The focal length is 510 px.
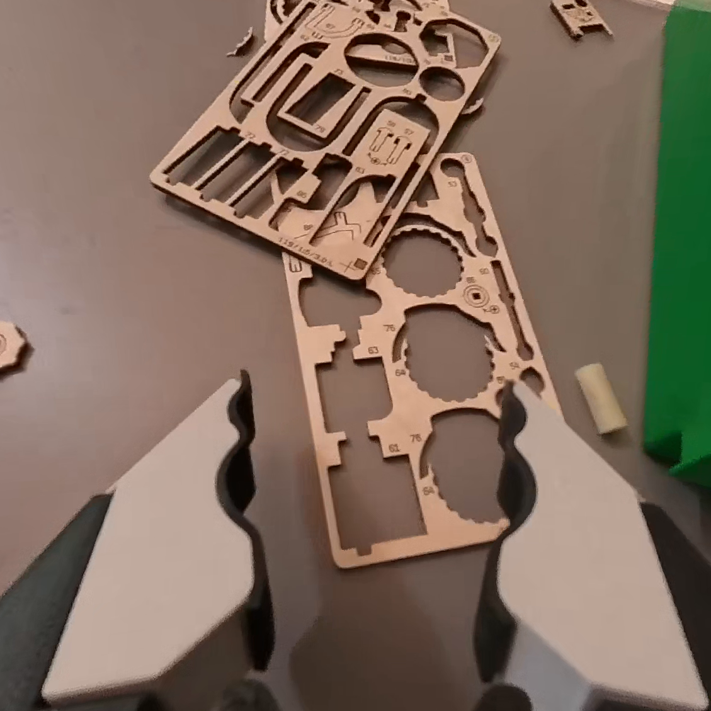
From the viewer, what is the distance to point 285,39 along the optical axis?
0.257m

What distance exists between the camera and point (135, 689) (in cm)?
5.7

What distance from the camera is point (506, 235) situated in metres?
0.220

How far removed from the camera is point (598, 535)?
0.076m

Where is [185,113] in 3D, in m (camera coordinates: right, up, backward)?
(-0.071, 0.099, -0.237)

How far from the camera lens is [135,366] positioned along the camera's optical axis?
178 mm

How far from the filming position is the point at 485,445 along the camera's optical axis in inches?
6.86

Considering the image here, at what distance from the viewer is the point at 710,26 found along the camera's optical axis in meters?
0.230

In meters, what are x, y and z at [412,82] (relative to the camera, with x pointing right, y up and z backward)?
(0.028, 0.120, -0.250)

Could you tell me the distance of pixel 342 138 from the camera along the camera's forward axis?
0.229 metres

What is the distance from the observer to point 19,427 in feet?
0.541
